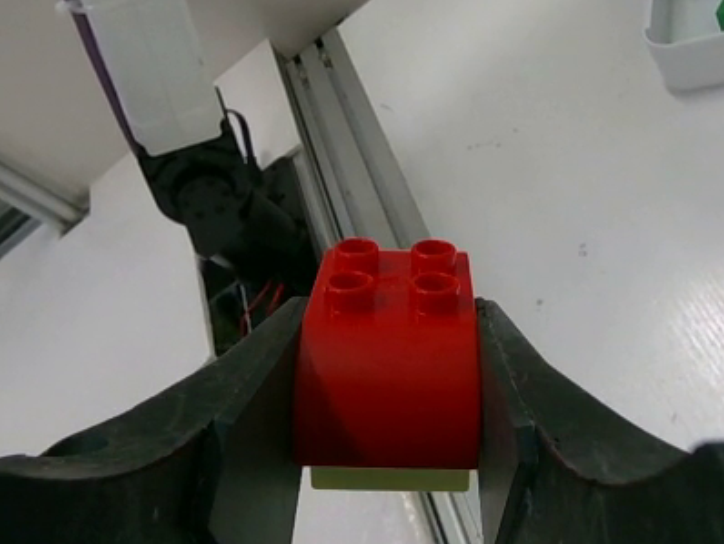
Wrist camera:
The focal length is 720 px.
Is the spot at pixel (x=28, y=144) less than 1600 mm from the camera? Reply YES or NO.
YES
I'd like the distance from the camera to the spot at pixel (x=261, y=31). I need it in mm. Leave out the unit.
743
What's the length of the vector from the spot at pixel (x=250, y=39) to the spot at pixel (x=331, y=301)? I need it in mm. Leave out the unit.
675
Quick one: the spot at pixel (x=526, y=19) nearer the lens than the spot at pixel (x=250, y=39)? Reply YES or NO.
YES
What's the camera's distance to the spot at pixel (x=181, y=292)? I need it in mm. Leave out the unit.
635
What is the direct line distance between the spot at pixel (x=526, y=19) and the spot at pixel (x=181, y=292)? I need it in mm. Leave out the unit.
369
Find the real distance, not the image one, between the spot at pixel (x=28, y=435) and the spot at pixel (x=28, y=144). I need it in mm. Leave out the unit.
305
What's the depth to the spot at pixel (x=28, y=435)? I need it in mm. Leave out the unit.
676
